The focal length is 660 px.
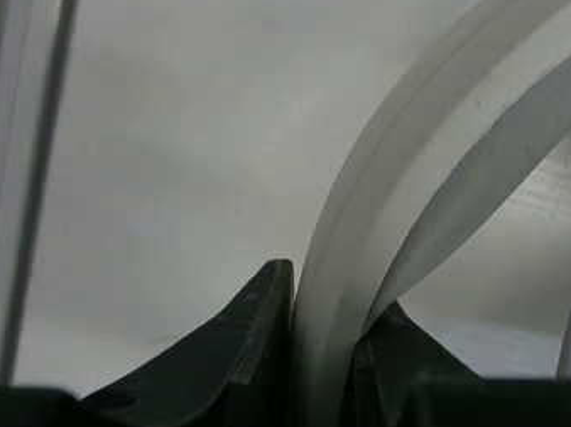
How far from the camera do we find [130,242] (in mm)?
247

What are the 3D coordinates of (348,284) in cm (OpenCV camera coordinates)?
(0.9, 1.0, 9.6)

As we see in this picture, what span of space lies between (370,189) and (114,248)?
169mm

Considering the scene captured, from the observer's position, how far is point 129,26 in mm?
231

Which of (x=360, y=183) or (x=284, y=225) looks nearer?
(x=360, y=183)

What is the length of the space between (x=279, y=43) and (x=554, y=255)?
129mm

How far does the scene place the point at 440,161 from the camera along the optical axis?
91mm

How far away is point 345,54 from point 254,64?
32mm

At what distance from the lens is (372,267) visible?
96 millimetres

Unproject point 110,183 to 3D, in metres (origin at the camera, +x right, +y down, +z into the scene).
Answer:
(-0.062, -0.011, 0.242)

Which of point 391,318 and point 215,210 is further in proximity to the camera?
point 215,210

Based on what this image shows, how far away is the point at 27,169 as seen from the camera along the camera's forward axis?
0.803 feet

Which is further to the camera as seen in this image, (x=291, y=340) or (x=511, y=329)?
(x=511, y=329)

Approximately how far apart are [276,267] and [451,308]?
12.3 centimetres

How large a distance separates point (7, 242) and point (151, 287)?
0.055 meters

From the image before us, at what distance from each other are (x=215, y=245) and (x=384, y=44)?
94 mm

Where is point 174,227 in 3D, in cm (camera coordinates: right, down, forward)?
(-4.0, 0.5, 24.5)

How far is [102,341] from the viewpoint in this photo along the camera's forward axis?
25.5 centimetres

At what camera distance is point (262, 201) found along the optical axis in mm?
242

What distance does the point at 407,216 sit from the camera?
0.093 m

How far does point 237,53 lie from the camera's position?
0.758 feet
